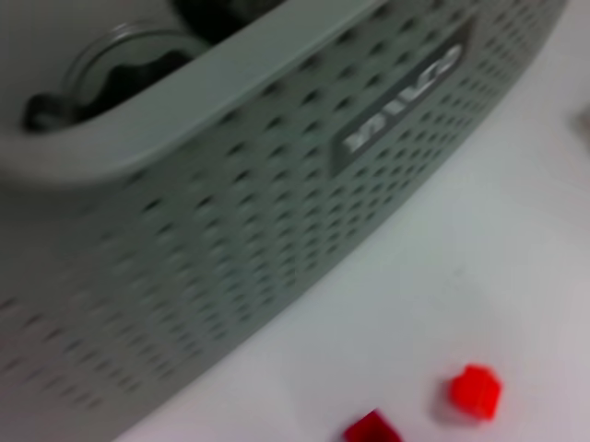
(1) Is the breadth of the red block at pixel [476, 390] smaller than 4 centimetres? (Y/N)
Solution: Y
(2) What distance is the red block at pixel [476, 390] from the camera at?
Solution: 205 millimetres
